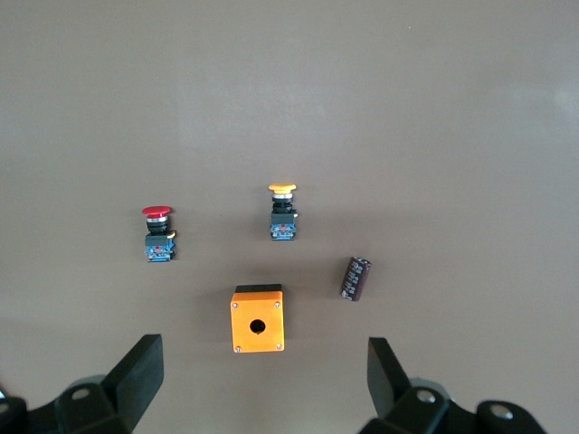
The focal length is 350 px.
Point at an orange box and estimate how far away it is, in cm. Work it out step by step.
Pixel: (256, 305)
Edges: (255, 285), (258, 351)
Size in the image = √((258 - 255)² + (351 - 285)²) = 66 px
Actual size ≈ 9.5 cm
Distance from the camera = focal length · actual size / size in the image = 350 · 9.5 / 66 = 50.4 cm
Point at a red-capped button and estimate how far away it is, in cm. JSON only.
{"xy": [154, 212], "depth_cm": 49.0}
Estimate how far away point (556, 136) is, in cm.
51.2
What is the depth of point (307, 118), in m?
0.50
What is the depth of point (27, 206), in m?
0.51
